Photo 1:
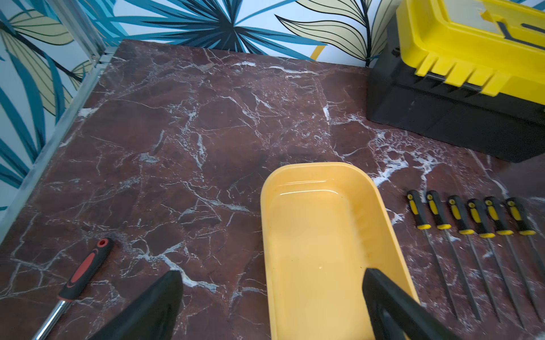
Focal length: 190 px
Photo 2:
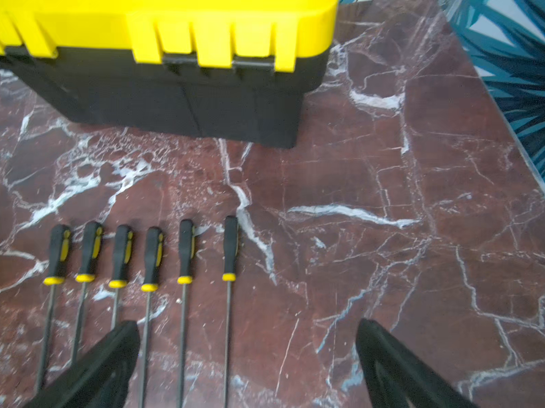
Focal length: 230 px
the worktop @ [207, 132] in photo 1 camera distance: 0.352 meters
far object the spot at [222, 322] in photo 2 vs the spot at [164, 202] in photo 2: the spot at [164, 202] in photo 2
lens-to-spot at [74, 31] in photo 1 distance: 0.397 meters
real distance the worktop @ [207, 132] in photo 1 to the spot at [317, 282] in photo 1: 0.292 meters
